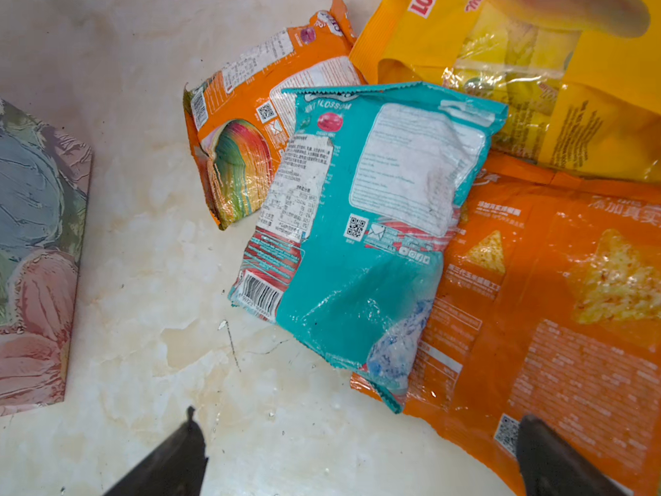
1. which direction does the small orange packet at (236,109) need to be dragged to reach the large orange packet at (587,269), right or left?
right
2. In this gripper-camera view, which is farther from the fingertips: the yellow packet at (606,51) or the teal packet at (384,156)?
the yellow packet
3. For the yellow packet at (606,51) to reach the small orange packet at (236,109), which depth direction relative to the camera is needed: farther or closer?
farther
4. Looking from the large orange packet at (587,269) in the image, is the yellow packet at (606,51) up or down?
up
